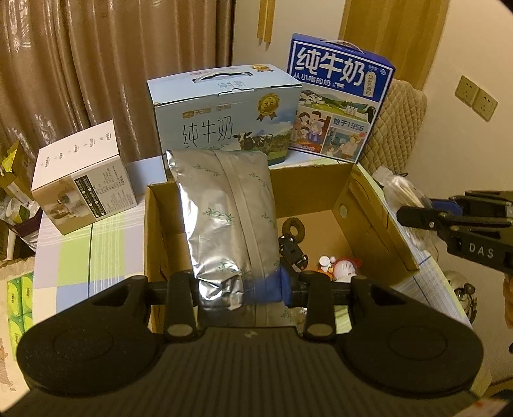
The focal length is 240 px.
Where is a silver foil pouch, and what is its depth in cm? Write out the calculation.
Position in the image: (227, 199)
Opposite edges: (187, 243), (276, 227)
Size in the image = sqrt((276 - 187)^2 + (243 - 227)^2) = 90 px
Physical size ≈ 4.8 cm
Depth = focal length * physical size / size in the image = 240 * 4.8 / 90 = 12.8 cm
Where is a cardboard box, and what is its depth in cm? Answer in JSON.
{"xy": [80, 184], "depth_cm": 32.6}
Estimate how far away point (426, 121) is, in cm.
71.4
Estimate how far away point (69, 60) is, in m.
0.733
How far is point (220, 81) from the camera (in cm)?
37.4
